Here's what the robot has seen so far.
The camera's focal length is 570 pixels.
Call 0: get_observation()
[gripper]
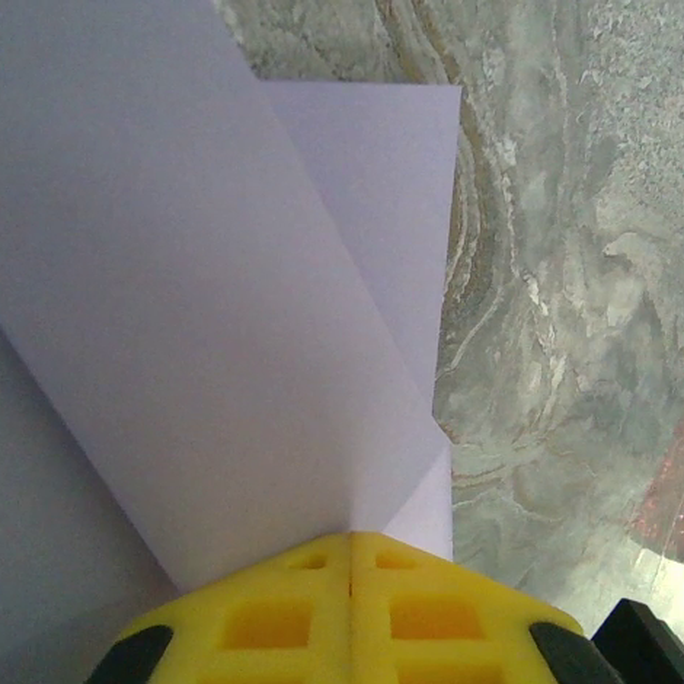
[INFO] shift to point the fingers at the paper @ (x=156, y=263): left 2.0 cm; up 5.4 cm
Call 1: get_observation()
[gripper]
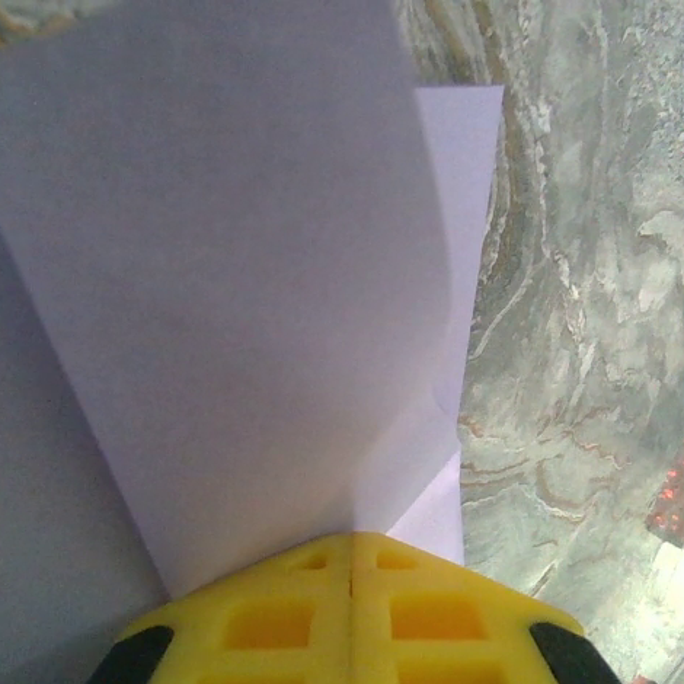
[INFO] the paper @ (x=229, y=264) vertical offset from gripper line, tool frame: up 5.4 cm
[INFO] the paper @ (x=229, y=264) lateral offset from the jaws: left 1.3 cm
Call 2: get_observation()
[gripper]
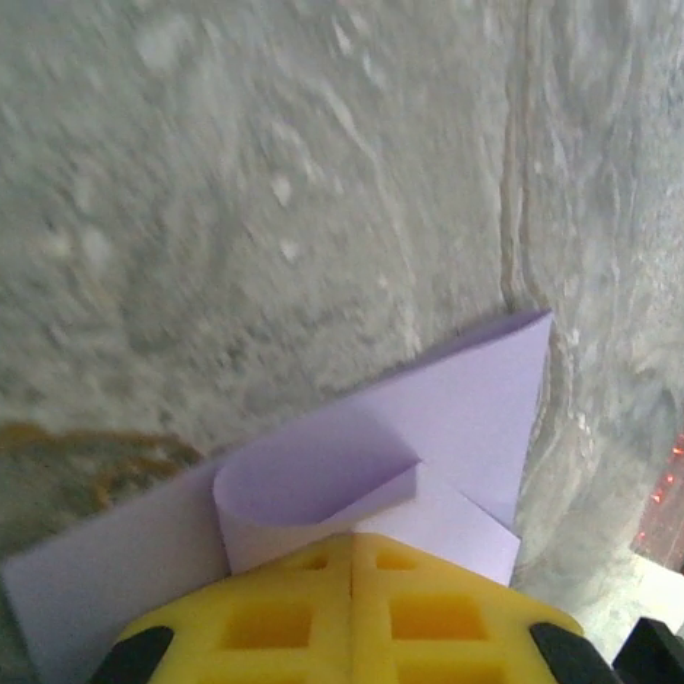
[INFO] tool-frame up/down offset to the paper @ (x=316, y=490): up 1.8 cm
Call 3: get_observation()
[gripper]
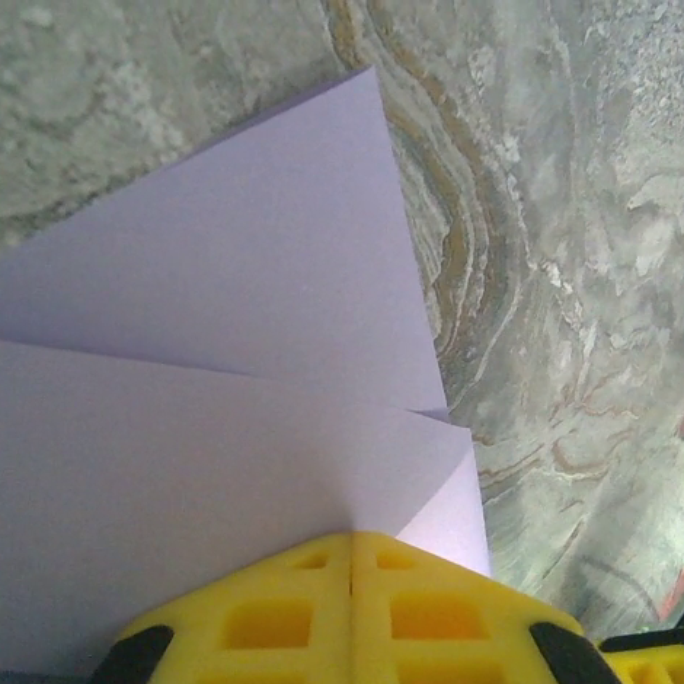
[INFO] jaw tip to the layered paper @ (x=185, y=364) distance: 4.8 cm
